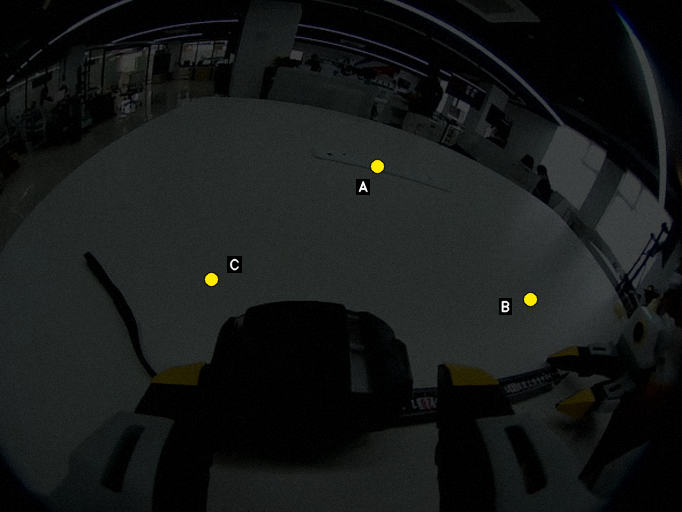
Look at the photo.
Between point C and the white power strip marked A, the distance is 37.5 centimeters.
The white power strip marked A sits 44.3 centimeters from the camera.
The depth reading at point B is 27.6 centimeters.
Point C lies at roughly 16.8 centimeters from the camera.
